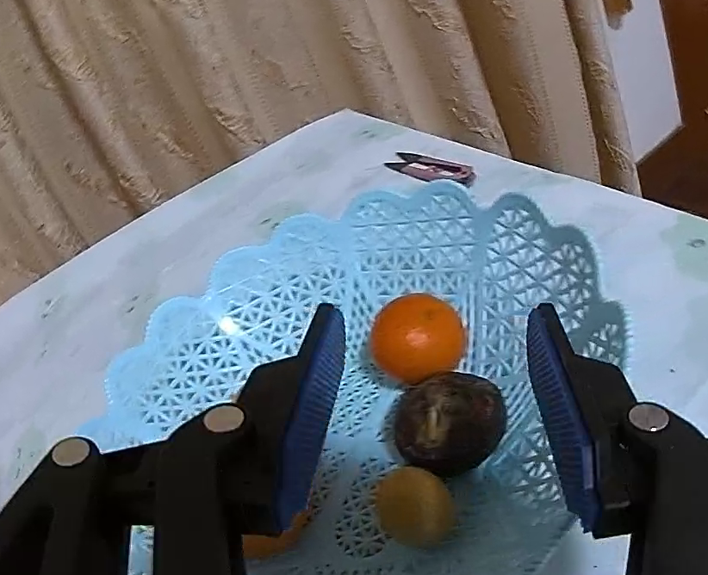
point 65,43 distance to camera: 53.2 cm
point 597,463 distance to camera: 7.2 cm
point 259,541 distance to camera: 17.2 cm
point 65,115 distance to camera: 67.1 cm
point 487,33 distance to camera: 78.7 cm
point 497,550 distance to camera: 13.4 cm
